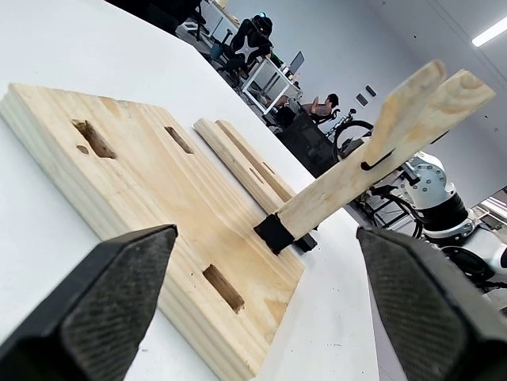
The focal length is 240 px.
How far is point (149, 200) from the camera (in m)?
0.168
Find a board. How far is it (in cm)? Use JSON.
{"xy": [129, 168], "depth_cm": 17.4}
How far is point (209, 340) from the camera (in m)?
0.143
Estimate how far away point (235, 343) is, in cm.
14.3
